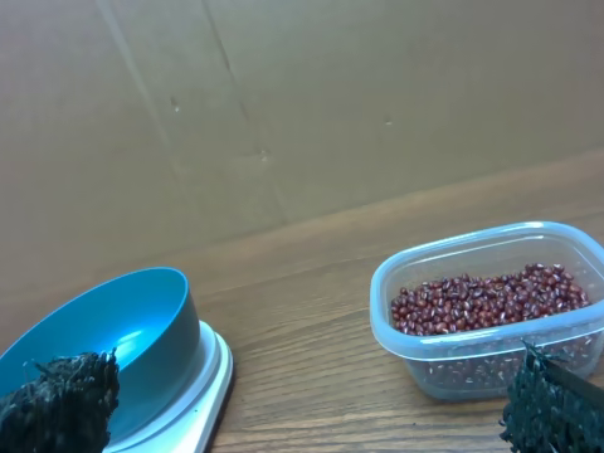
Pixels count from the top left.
<question>Could you say whether the white scale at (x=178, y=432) or the round blue bowl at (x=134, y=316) is closer to the end effector tips? Return JSON.</question>
<answer>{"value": "white scale"}</answer>
